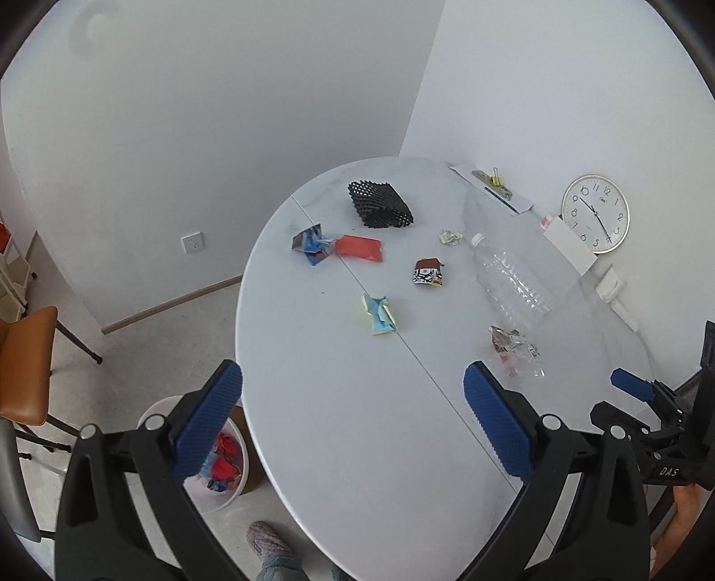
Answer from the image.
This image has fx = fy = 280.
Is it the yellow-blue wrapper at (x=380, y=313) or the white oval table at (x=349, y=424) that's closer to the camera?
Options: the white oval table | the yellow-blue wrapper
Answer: the white oval table
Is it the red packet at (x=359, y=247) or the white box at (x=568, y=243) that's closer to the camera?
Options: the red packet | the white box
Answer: the red packet
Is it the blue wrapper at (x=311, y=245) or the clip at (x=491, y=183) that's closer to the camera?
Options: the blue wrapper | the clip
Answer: the blue wrapper
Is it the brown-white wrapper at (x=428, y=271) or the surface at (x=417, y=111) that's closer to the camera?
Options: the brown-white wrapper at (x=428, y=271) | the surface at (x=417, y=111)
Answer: the brown-white wrapper at (x=428, y=271)
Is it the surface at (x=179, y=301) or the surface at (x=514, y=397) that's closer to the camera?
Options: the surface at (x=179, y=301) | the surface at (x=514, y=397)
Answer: the surface at (x=514, y=397)
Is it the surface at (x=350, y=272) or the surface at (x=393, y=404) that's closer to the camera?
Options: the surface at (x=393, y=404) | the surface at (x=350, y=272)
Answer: the surface at (x=393, y=404)
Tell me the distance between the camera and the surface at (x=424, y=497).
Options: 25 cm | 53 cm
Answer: 25 cm
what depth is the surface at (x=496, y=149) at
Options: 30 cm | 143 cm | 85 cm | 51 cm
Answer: 85 cm
